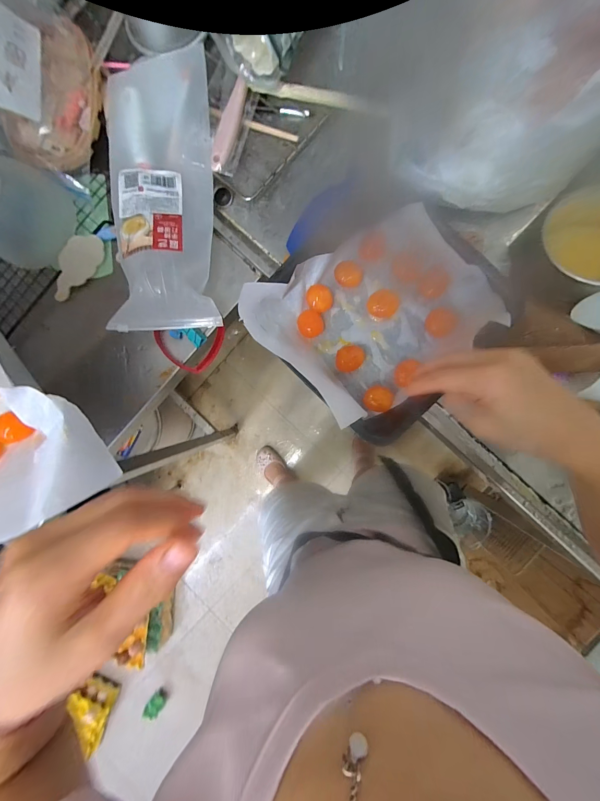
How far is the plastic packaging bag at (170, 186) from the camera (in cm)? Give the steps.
Endpoints: (148, 56), (165, 330)
Physical size ≈ 33.7 cm
Size in pixels = √((165 - 148)² + (330 - 56)²) = 275 px
Focal length ≈ 310 px
Depth = focal length × physical size / size in pixels = 310 × 33.7 / 275 = 38.0 cm
